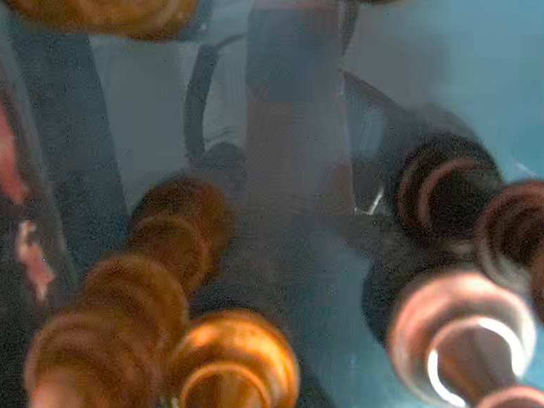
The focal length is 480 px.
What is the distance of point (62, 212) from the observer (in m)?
0.086

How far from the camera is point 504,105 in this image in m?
0.079

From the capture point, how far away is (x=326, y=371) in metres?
0.092

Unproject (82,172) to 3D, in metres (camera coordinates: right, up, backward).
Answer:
(-0.033, 0.005, -0.085)

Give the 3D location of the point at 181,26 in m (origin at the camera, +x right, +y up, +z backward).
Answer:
(-0.014, 0.026, -0.075)

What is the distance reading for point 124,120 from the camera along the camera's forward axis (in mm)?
82

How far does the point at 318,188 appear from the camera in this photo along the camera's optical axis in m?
0.084

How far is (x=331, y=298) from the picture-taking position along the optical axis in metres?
0.088

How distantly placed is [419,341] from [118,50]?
2.62 inches

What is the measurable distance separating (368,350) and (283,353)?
0.064ft

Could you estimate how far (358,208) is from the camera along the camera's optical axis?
8.4 cm

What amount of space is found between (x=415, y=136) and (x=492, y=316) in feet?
0.099

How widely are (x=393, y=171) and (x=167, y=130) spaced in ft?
0.130

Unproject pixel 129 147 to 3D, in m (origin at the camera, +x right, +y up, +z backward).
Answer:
(-0.025, 0.009, -0.083)

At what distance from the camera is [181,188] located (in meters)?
0.081

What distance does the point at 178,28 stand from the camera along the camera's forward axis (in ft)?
0.239
